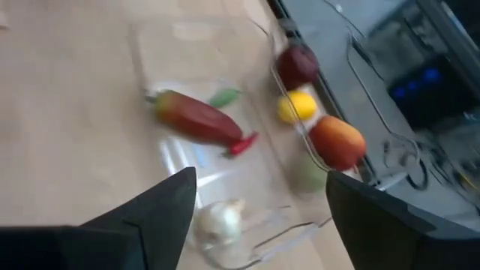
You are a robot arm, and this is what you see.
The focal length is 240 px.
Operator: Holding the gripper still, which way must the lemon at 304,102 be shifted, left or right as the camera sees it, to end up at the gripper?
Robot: Left
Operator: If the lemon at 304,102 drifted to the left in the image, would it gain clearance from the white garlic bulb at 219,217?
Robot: No
